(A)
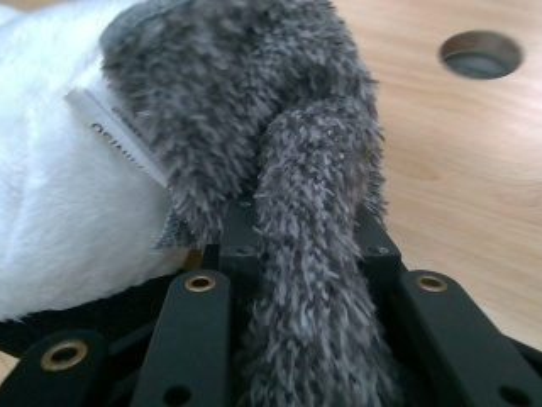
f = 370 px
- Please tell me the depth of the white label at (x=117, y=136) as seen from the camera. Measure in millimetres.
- 90 millimetres
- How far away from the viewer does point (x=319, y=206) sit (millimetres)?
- 79 millimetres
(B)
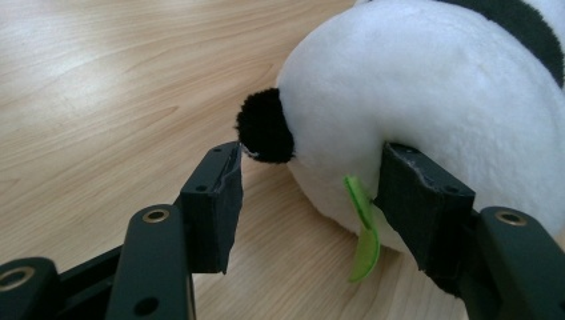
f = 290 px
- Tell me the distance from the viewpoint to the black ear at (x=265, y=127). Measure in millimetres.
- 103 millimetres
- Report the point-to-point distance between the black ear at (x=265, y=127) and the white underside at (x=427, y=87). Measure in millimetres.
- 62 millimetres
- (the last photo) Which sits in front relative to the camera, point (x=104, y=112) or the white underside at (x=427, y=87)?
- The white underside at (x=427, y=87)
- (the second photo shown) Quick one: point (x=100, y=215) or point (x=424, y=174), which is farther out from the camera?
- Point (x=100, y=215)
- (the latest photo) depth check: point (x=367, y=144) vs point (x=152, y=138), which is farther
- Point (x=152, y=138)
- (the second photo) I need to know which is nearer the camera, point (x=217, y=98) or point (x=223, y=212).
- Point (x=223, y=212)
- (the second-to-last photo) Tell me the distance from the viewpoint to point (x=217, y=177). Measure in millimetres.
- 93 millimetres
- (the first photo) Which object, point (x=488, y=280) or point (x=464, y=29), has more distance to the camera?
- Point (x=464, y=29)
